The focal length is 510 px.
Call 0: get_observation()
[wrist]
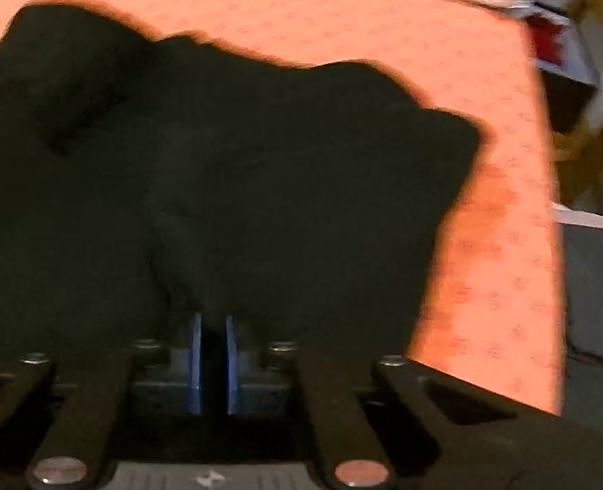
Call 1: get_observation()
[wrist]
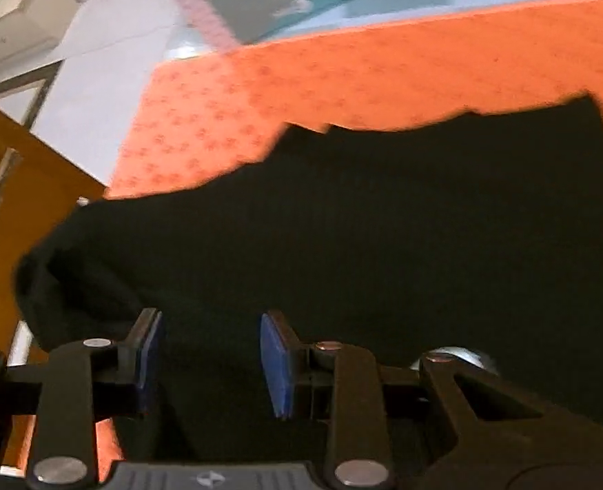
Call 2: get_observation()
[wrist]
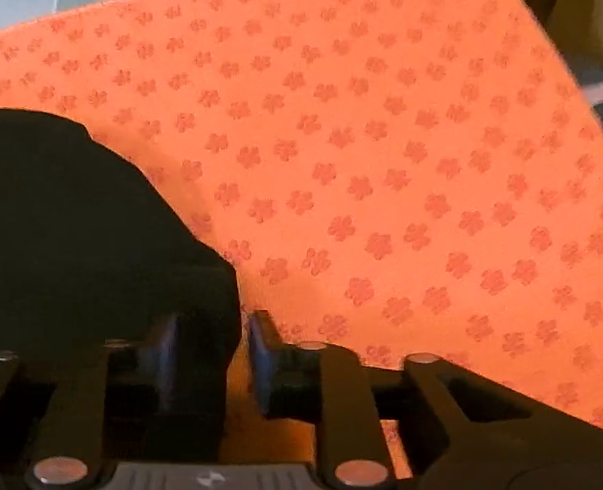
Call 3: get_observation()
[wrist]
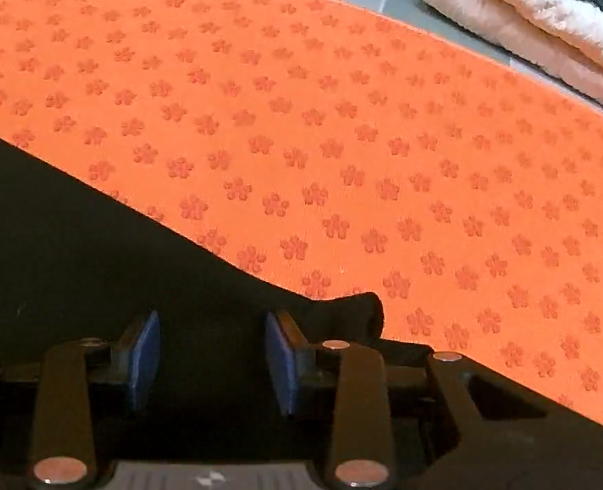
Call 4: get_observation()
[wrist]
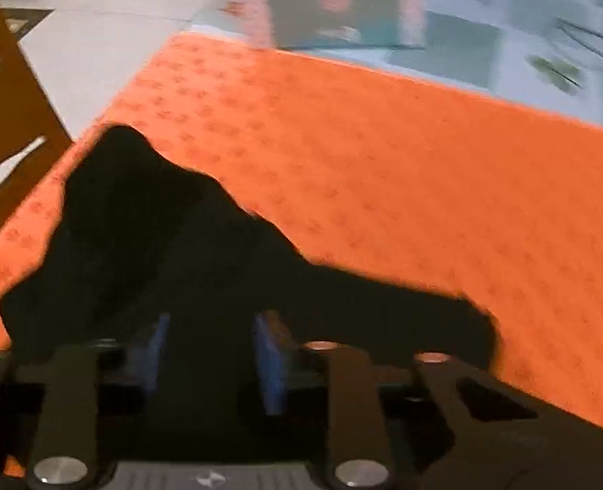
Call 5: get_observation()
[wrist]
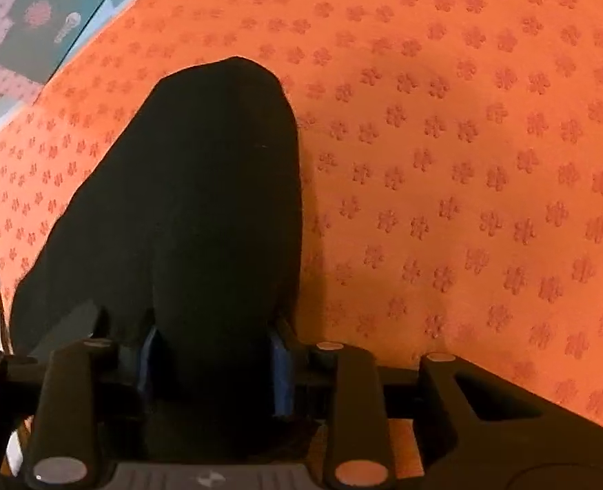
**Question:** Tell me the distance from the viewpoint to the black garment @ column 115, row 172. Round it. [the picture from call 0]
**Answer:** Around 26 centimetres.

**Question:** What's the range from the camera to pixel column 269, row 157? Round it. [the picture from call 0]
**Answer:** That's 27 centimetres.

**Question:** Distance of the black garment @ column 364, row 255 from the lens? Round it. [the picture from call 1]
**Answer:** 31 centimetres, roughly.

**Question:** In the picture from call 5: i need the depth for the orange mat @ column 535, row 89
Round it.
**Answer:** I'd say 23 centimetres.

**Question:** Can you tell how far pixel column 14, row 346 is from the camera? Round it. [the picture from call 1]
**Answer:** 55 centimetres from the camera.

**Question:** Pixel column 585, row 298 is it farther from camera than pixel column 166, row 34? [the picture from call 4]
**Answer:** Nope.

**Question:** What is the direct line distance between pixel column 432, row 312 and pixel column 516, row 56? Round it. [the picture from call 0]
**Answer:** Best guess: 25 centimetres.

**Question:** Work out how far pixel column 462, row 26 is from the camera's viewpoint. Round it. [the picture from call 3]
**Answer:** 32 centimetres or so.

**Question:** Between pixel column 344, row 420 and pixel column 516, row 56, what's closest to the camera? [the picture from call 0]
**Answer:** Pixel column 344, row 420.

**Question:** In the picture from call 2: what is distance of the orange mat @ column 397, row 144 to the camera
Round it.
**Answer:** Around 24 centimetres.

